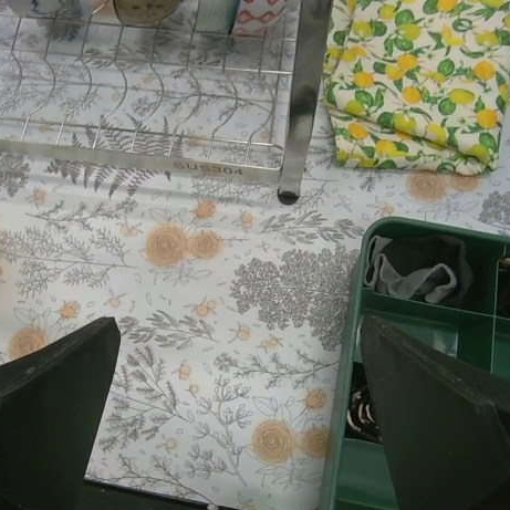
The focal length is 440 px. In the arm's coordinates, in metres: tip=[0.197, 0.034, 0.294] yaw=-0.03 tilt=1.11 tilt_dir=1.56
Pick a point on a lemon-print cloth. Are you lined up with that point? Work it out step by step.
Lemon-print cloth: at (417, 71)
Going straight down, the gripper lands at: (255, 358)
Error right in the picture ≈ 0.175 m
Error up in the picture ≈ 0.300 m
Picture right, in the arm's axes = (cos(yaw), sin(yaw)) = (cos(-0.03), sin(-0.03)) = (1.000, -0.030)
Picture up, in the arm's axes = (-sin(yaw), cos(yaw)) = (0.030, 1.000)
Move = error right × picture right + error up × picture up = 0.175 × (1.000, -0.030) + 0.300 × (0.030, 1.000) = (0.184, 0.295) m
Target = tip + move = (0.197, 0.034) + (0.184, 0.295) = (0.381, 0.329) m
Distance to move = √(0.184² + 0.295²) = 0.348 m
Lined up (within 0.02 m)? 0.348 ≥ 0.02, so no
